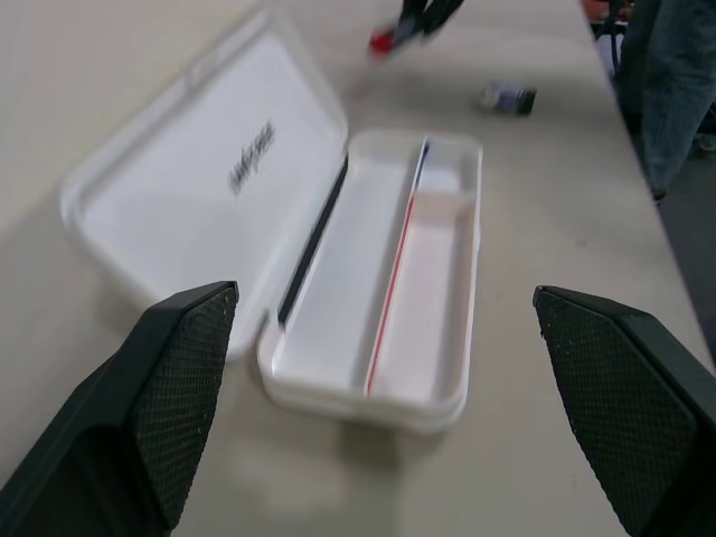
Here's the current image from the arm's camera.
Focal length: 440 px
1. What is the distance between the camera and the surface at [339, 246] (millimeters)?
233 mm
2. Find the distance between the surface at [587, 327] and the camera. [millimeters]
82 mm
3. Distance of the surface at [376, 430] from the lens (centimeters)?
16.7 cm
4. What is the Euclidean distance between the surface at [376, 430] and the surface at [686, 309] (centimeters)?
15.4 cm
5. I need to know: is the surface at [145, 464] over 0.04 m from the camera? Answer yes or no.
yes
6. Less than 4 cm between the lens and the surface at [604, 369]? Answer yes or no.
no
